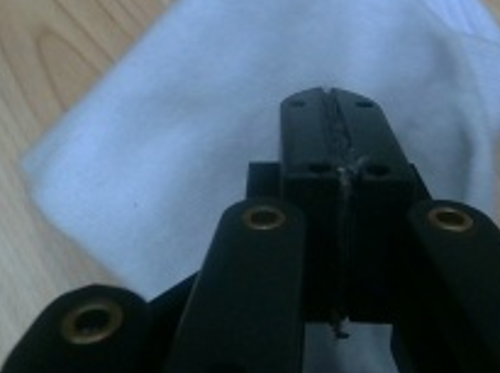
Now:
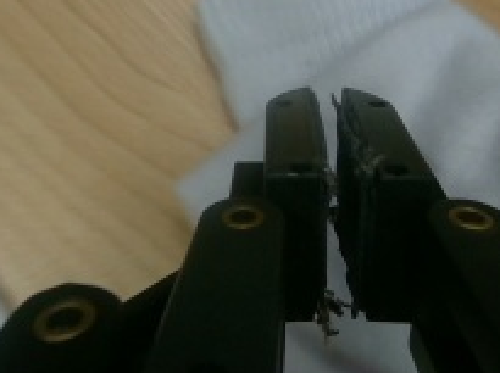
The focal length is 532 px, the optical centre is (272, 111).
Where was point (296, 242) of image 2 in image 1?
on the gripper
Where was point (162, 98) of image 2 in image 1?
out of view
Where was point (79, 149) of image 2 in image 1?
out of view
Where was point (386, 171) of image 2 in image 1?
on the gripper
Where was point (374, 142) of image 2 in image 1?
on the gripper
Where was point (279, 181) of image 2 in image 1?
on the gripper
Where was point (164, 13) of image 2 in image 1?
out of view
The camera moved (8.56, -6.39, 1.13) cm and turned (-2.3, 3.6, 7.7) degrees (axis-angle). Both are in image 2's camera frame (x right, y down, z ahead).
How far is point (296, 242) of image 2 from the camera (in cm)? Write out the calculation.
In image 1: it moves with the camera, so can't triangulate
Depth by eye ≈ 7.8 cm
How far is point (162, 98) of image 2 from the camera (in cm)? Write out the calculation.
In image 1: out of view, so can't triangulate
Depth by eye ≈ 14.1 cm
